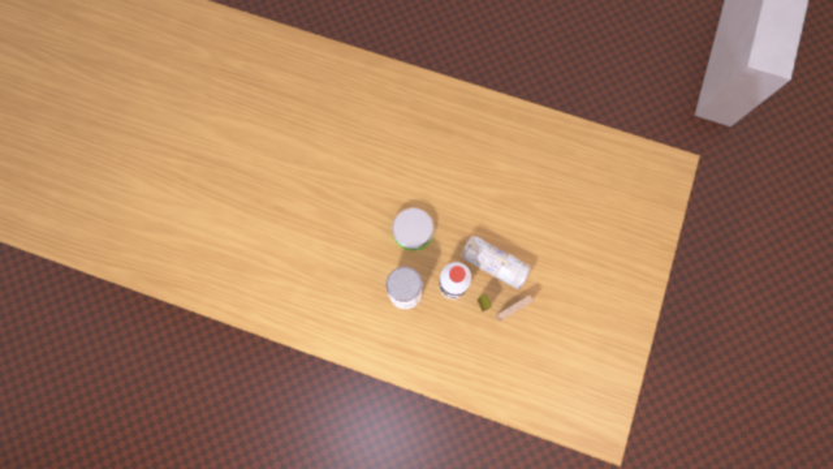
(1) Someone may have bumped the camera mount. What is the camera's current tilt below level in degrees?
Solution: 77°
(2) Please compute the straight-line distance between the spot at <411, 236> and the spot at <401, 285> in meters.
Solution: 0.143 metres
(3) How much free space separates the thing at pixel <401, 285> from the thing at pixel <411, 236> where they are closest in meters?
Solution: 0.052 metres
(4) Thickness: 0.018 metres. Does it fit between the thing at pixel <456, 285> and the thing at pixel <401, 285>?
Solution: yes
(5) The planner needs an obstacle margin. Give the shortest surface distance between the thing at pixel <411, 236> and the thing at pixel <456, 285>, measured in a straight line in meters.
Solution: 0.066 metres
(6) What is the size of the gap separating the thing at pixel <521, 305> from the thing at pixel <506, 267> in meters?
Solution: 0.021 metres
